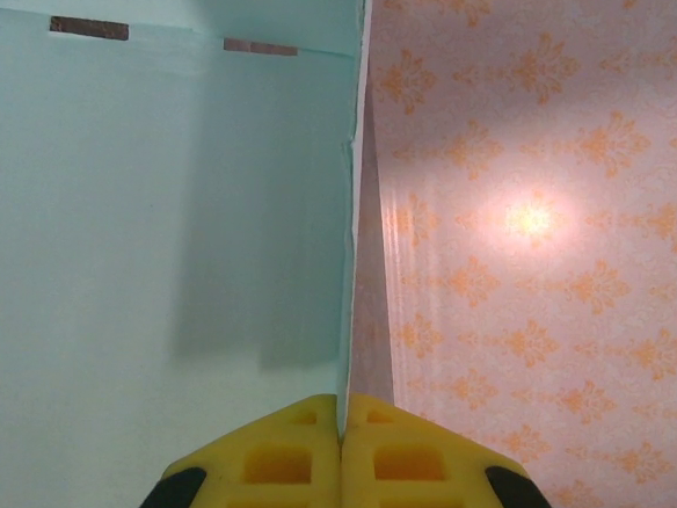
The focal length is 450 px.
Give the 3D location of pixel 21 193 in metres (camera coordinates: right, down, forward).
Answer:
(-0.071, -0.014, 0.101)

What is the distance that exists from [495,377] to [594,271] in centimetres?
16.7

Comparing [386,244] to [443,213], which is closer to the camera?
[443,213]

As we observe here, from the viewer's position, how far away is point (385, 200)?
0.49m

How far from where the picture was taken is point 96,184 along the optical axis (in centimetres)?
10.5

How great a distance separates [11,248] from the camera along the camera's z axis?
0.10 meters

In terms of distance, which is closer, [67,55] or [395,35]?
[67,55]

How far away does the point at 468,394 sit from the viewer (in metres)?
0.55

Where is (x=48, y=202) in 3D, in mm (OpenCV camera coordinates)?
(-66, -12, 102)

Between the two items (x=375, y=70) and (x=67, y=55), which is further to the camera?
(x=375, y=70)

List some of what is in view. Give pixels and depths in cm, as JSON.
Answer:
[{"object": "paper box", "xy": [152, 202], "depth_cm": 10.7}]

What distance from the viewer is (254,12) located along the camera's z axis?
11.6cm

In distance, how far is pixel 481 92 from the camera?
0.42m

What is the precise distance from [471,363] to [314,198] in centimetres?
47.5

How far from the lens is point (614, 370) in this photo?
48.1 centimetres

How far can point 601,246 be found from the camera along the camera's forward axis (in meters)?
0.44

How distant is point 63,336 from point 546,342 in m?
0.50

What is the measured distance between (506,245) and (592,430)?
24.5 cm
